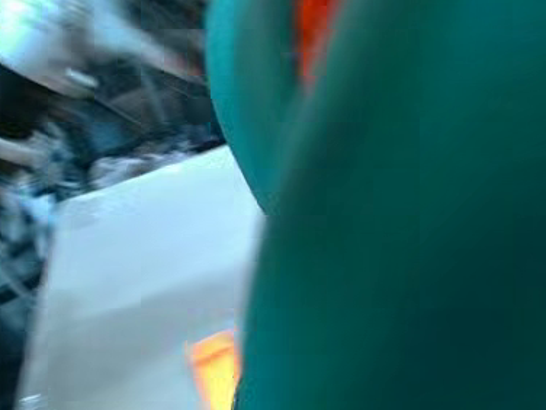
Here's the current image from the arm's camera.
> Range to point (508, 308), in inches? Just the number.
2.3
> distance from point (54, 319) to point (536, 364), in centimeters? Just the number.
52.0
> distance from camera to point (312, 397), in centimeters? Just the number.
6.4
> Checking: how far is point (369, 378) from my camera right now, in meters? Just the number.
0.063
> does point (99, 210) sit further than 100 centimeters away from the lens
Nope
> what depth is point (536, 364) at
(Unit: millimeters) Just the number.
60
